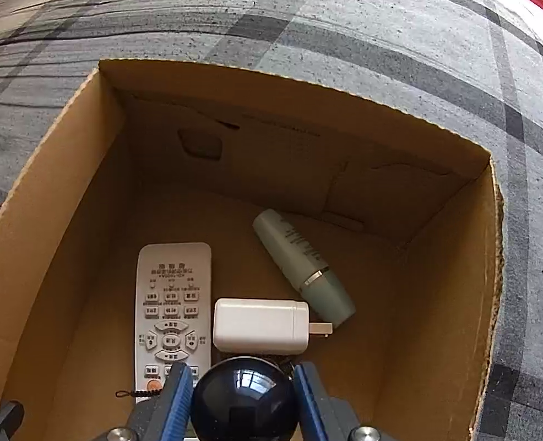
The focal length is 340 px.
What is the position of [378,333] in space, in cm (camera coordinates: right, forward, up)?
(7.2, 20.8, -7.2)

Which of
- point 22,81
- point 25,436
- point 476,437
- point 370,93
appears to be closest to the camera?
point 25,436

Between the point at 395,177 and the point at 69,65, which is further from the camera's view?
the point at 69,65

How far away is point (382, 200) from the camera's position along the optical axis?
8.00 inches

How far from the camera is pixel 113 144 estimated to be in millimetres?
191

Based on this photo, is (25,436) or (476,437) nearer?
(25,436)

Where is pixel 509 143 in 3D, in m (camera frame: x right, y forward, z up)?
(0.255, 0.295, 0.096)

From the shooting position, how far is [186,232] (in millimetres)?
233

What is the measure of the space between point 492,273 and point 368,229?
0.397 feet

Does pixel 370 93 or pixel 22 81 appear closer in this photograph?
pixel 370 93

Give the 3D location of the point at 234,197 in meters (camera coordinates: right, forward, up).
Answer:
(-0.027, 0.246, 0.017)

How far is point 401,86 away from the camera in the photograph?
313mm

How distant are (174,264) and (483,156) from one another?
0.601ft

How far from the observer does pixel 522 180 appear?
27.4cm

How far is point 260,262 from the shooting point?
0.741ft

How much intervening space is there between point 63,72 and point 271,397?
16.45 inches

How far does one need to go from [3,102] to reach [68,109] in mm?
300

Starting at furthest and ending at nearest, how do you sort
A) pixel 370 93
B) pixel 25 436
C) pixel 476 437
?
pixel 370 93 → pixel 476 437 → pixel 25 436

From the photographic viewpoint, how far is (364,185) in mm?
197

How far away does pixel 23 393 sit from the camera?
0.453 ft

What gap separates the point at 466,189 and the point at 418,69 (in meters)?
0.235

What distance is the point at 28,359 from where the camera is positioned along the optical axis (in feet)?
0.467

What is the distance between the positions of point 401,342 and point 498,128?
0.894ft
